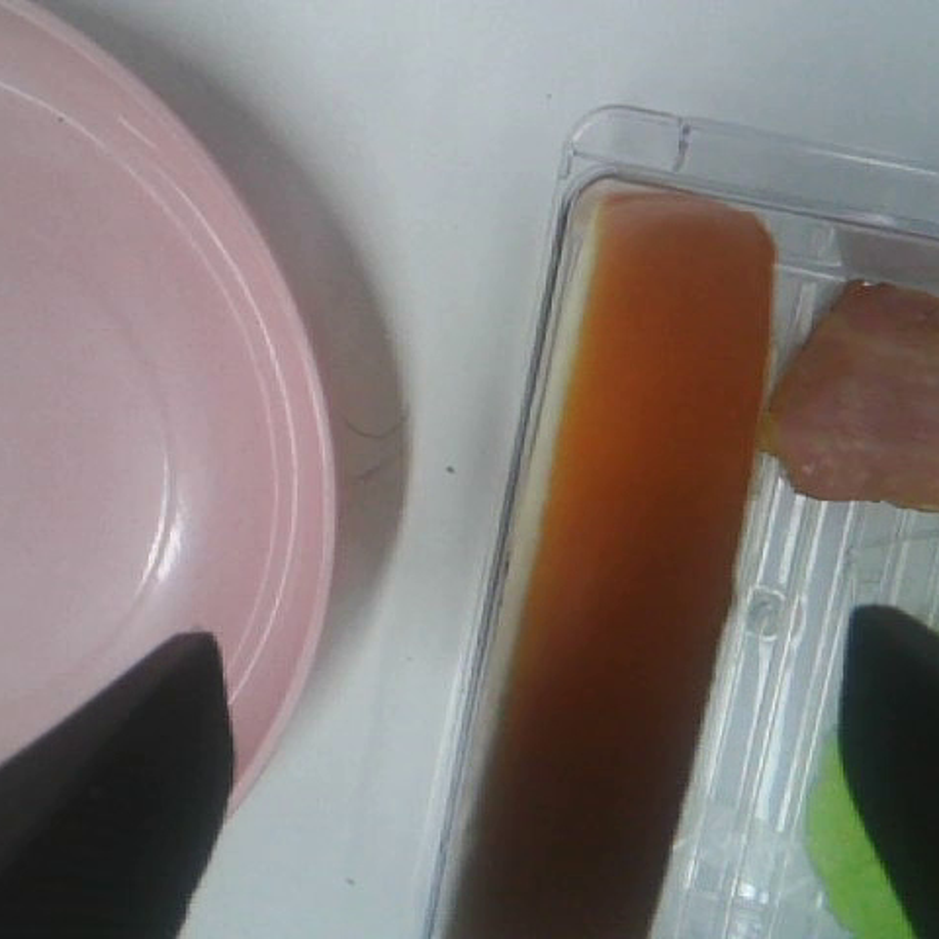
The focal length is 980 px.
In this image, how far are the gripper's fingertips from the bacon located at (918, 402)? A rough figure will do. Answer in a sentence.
Measured from the fingertips, the bacon located at (918, 402) is 13 centimetres away.

